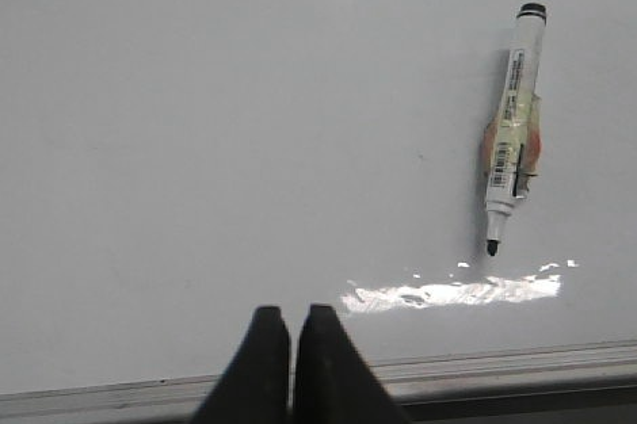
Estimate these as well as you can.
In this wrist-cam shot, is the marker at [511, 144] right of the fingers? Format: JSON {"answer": true}
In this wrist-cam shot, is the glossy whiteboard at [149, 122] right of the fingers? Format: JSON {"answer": false}
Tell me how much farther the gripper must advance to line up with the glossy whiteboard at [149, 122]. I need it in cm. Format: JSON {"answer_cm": 25.7}
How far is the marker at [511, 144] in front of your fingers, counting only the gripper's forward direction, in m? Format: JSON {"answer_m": 0.223}
